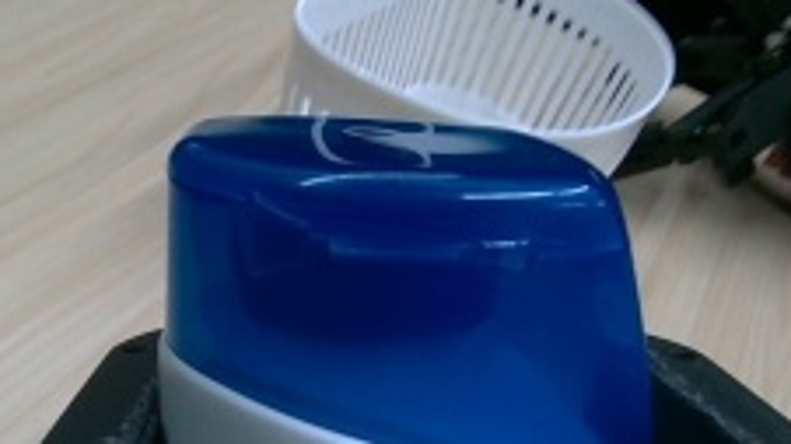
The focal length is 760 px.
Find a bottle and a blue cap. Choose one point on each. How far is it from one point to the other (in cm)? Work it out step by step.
Bottle: pixel (407, 393), depth ≈ 7.2 cm
Blue cap: pixel (400, 281), depth ≈ 6.9 cm
Gap across the image ≈ 1.0 cm
Depth gap = 7.2 - 6.9 = 0.3 cm
Straight-line distance = √(gap across the image² + depth gap²) = √(1.0² + 0.3²) = 1.0 cm
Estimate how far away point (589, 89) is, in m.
0.314
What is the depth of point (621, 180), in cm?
40.9
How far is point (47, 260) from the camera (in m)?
0.284
